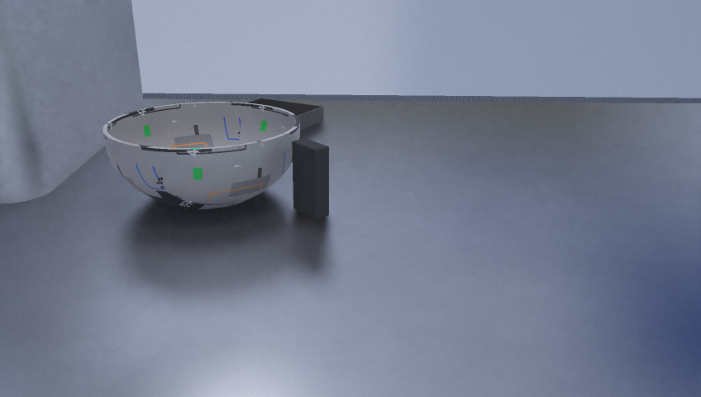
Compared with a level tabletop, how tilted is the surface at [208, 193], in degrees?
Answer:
54°.
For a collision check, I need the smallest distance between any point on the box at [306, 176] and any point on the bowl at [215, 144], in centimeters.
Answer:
0.5cm.
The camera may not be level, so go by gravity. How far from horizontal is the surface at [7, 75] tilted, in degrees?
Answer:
90°.
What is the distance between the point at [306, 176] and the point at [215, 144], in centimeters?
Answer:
15.7cm.
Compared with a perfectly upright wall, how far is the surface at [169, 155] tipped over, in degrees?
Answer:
1°.
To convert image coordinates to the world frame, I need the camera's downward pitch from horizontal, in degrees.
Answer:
22°.
